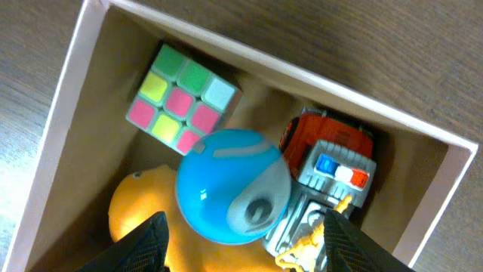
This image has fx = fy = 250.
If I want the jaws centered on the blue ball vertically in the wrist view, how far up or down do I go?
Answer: 0.5 cm up
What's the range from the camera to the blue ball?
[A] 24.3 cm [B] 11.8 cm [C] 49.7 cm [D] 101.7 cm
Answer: [B] 11.8 cm
